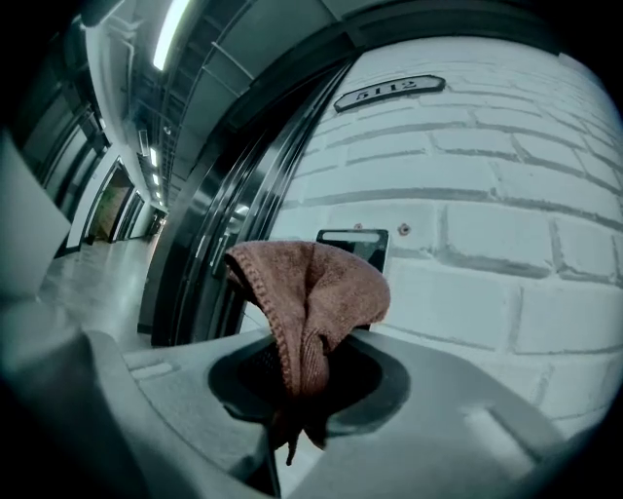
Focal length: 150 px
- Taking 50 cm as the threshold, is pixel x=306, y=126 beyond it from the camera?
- no
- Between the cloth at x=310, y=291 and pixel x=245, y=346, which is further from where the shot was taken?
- the cloth at x=310, y=291
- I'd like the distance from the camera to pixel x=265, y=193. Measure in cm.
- 24.1 cm
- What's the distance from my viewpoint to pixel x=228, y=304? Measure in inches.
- 8.0 in
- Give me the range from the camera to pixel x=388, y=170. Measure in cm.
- 15.6 cm
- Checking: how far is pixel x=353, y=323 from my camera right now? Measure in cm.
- 7.7 cm
